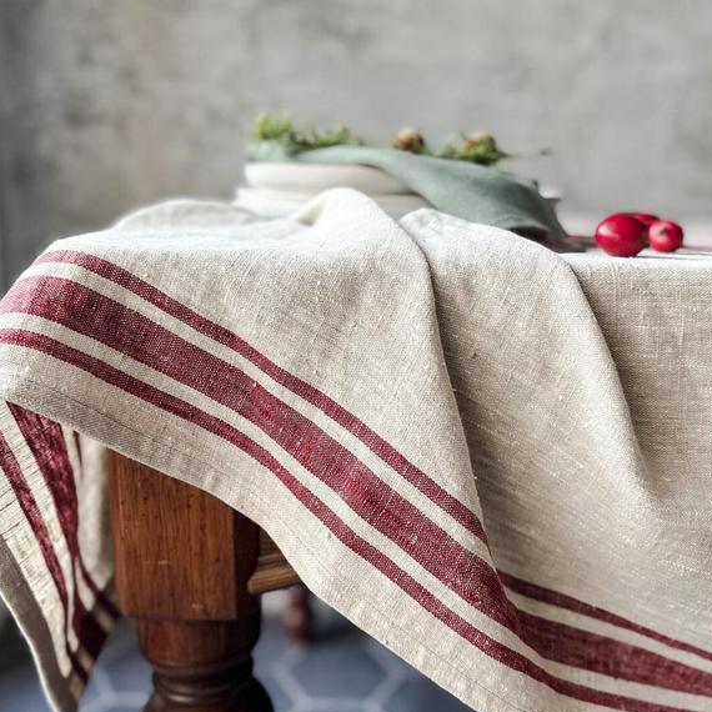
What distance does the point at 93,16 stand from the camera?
136cm

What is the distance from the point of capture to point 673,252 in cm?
59

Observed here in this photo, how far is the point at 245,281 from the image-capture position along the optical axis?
1.39 ft

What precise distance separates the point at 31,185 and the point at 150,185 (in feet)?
0.62

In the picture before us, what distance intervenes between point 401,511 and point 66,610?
255mm

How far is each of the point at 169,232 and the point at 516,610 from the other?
0.32 meters

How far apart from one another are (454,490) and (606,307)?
0.13m

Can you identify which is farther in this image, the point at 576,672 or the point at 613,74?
the point at 613,74

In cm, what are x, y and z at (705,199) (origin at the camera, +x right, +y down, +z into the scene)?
(59, -26, 142)

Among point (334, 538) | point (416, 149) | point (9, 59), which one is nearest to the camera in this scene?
point (334, 538)

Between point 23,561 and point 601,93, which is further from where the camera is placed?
point 601,93

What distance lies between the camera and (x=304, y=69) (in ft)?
4.56

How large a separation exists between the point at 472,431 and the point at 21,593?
0.87 feet

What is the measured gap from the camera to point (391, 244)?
0.45m

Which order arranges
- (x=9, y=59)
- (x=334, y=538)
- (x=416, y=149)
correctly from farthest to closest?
(x=9, y=59) > (x=416, y=149) > (x=334, y=538)

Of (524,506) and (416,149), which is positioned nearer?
(524,506)

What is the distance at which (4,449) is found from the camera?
1.45 feet

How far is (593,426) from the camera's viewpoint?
433mm

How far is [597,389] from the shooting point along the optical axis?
16.8 inches

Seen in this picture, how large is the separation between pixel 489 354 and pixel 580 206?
1074 millimetres

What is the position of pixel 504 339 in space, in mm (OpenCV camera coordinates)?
(77, -9, 443)

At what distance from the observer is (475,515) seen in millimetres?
411

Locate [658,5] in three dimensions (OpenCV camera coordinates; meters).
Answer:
(0.49, -0.56, 1.36)
